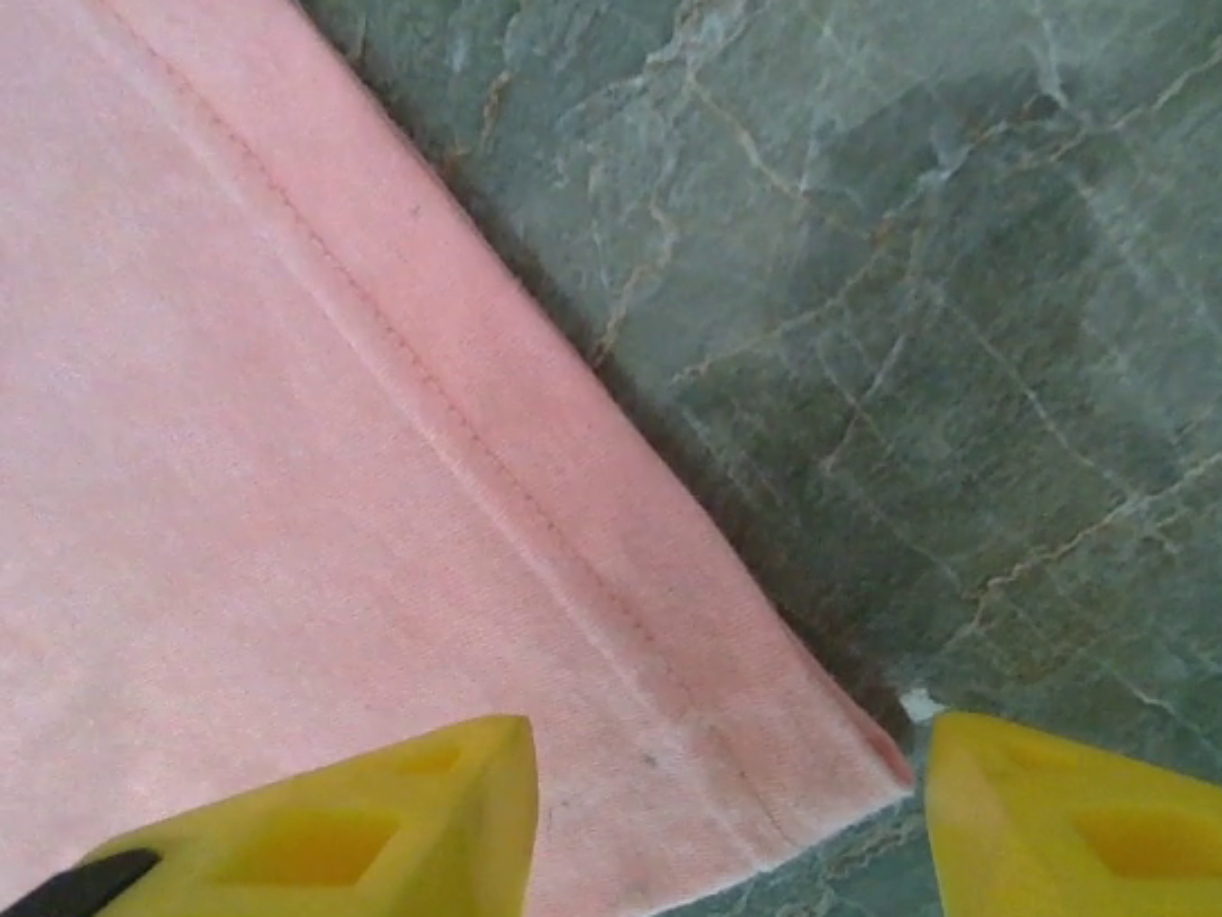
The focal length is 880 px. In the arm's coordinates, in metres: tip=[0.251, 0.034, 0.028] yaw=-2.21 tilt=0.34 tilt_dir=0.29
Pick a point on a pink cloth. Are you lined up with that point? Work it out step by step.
Pink cloth: at (330, 510)
Spot straight below the gripper: (759, 690)
Error right in the image: about -0.057 m
Error up in the image: about 0.018 m
Image right, in the arm's axes = (cos(yaw), sin(yaw)) = (cos(-2.21), sin(-2.21)) = (-0.597, -0.803)
Image up, in the arm's axes = (-sin(yaw), cos(yaw)) = (0.803, -0.597)
Move = error right * image right + error up * image up = -0.057 * (-0.597, -0.803) + 0.018 * (0.803, -0.597) = (0.048, 0.035) m
Target = tip + move = (0.251, 0.034) + (0.048, 0.035) = (0.299, 0.069) m
Distance to move = sqrt(0.048^2 + 0.035^2) = 0.059 m
Lined up (within 0.02 m)? 0.059 >= 0.02, so no
